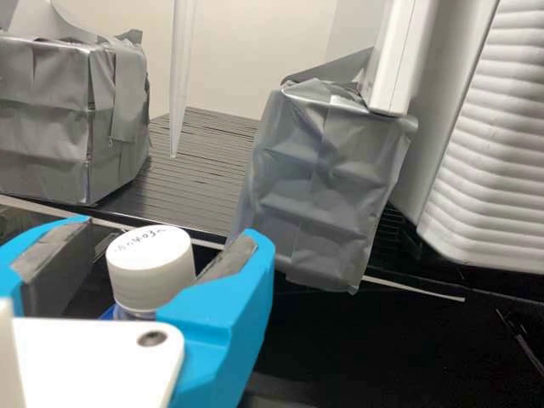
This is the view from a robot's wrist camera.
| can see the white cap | Yep. |
